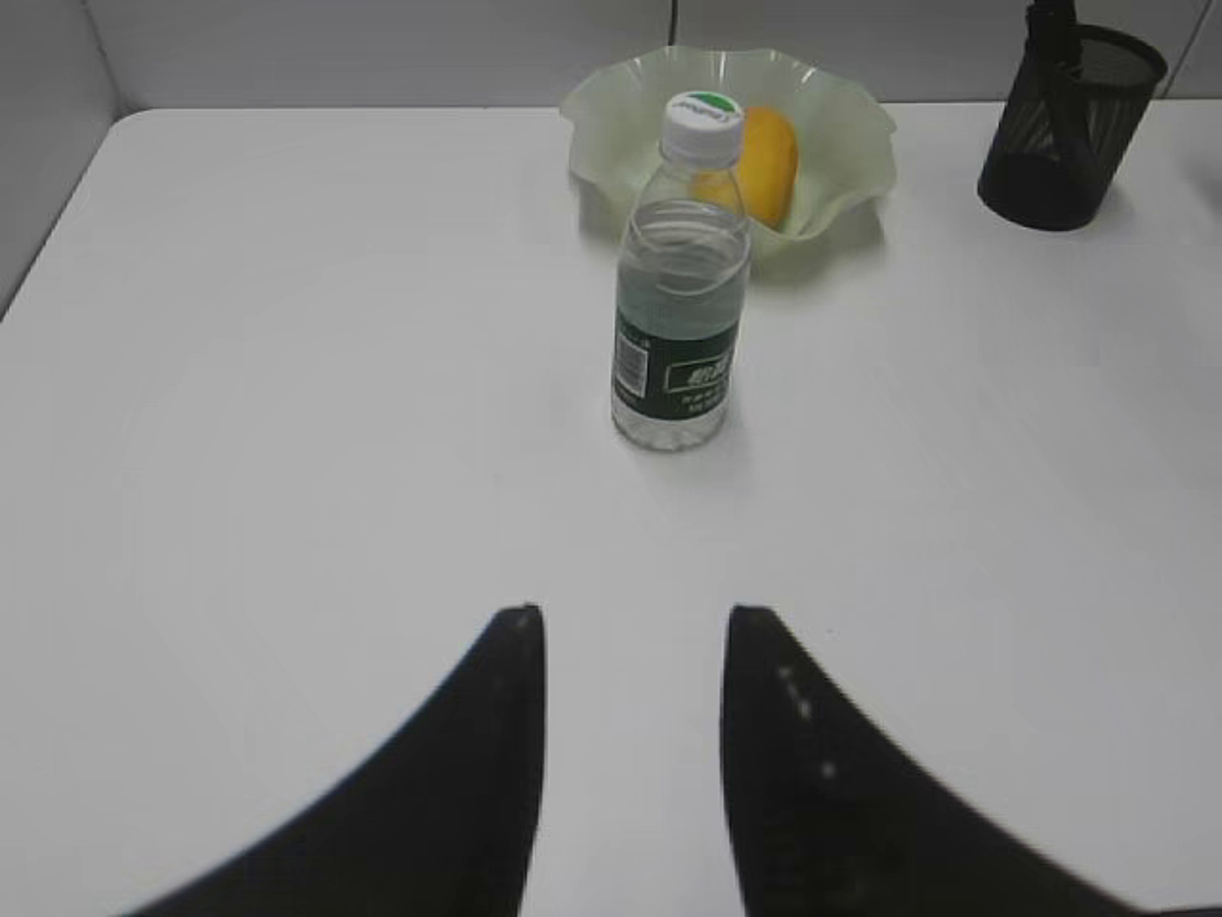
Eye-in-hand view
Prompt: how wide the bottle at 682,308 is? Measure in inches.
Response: 2.2 in

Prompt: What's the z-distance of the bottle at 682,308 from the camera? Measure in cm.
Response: The camera is 40.1 cm from the bottle at 682,308.

